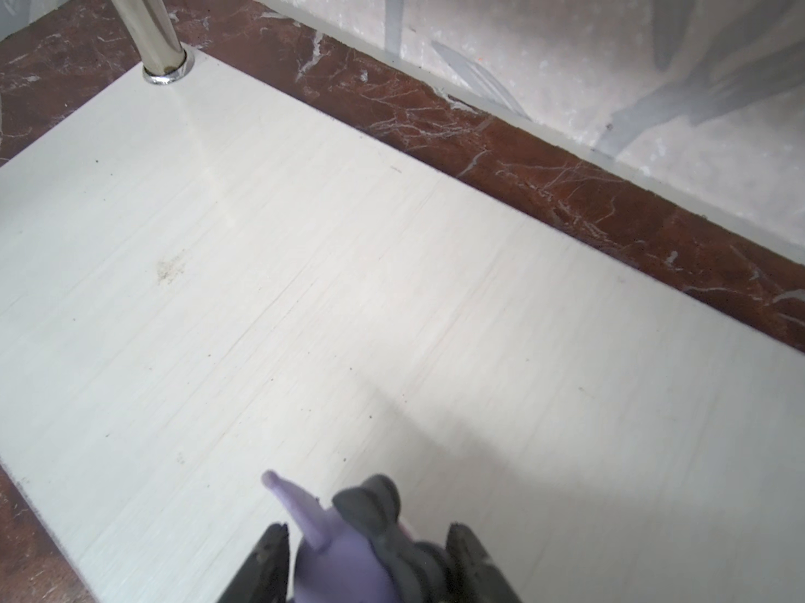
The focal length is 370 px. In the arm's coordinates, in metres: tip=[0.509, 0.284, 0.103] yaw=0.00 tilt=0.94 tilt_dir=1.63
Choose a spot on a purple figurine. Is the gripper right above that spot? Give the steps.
Purple figurine: pixel (370, 579)
Spot straight below the gripper: (366, 541)
Error right in the image ~ 0.002 m
Error up in the image ~ -0.006 m
Image right, in the arm's axes = (cos(yaw), sin(yaw)) = (cos(0.00), sin(0.00)) = (1.000, 0.000)
Image up, in the arm's axes = (-sin(yaw), cos(yaw)) = (0.000, 1.000)
Move = error right * image right + error up * image up = 0.002 * (1.000, 0.000) + (-0.006) * (0.000, 1.000) = (0.002, -0.006) m
Target = tip + move = (0.509, 0.284) + (0.002, -0.006) = (0.511, 0.278) m
Length of the move = sqrt(0.002**2 + (-0.006)**2) = 0.006 m
Lined up (within 0.02 m)? 0.006 < 0.02, so yes
